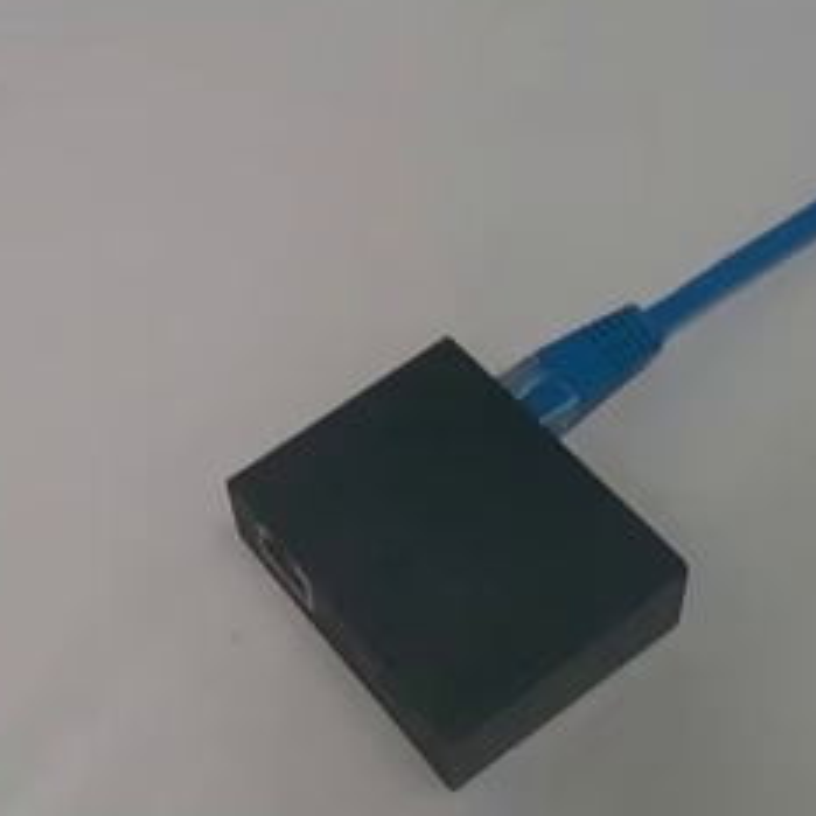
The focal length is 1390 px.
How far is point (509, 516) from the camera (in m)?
0.19
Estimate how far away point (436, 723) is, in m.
0.18
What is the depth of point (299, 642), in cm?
20.7
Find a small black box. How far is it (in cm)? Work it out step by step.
Position in the image: (446, 544)
Edge pixels: (344, 406), (581, 692)
Apparent span = √((581 − 344)² + (692 − 406)²) = 371 px
Physical span ≈ 5.3 cm
Depth = focal length × physical span ÷ apparent span = 1390 × 5.3 ÷ 371 = 19.9 cm
